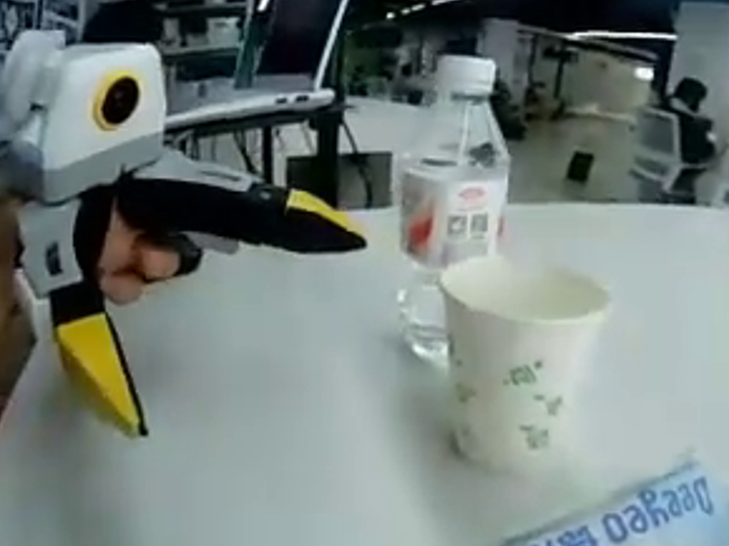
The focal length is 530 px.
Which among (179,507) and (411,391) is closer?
(179,507)

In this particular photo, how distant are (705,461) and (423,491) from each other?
133mm

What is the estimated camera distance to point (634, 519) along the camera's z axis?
15.8 centimetres

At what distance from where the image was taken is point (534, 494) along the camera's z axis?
0.191 meters

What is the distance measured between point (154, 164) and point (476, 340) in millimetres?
142

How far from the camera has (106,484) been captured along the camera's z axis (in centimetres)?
19.9

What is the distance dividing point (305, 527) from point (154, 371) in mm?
130

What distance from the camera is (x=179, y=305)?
32.3cm

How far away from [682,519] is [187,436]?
0.211 meters

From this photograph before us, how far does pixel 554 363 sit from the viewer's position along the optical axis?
181 mm

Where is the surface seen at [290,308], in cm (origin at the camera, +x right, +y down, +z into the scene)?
(-4.4, 2.0, 31.7)

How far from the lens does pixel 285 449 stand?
0.218 meters

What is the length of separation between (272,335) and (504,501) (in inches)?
6.16

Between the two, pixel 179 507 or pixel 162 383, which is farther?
pixel 162 383

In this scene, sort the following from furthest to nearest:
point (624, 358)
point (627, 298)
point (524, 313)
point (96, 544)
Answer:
point (627, 298) → point (624, 358) → point (524, 313) → point (96, 544)

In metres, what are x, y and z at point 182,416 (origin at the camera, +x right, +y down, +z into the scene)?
(-0.089, 0.062, 0.237)

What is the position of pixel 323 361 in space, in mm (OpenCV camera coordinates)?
(-22, 44, 271)

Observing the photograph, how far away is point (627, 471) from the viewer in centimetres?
19.7

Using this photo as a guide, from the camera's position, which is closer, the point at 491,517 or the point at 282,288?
the point at 491,517

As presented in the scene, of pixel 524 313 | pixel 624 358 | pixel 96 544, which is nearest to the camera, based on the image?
pixel 96 544

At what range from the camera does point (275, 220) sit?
21.1cm

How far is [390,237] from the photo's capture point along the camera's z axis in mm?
403

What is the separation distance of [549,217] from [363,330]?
244 mm
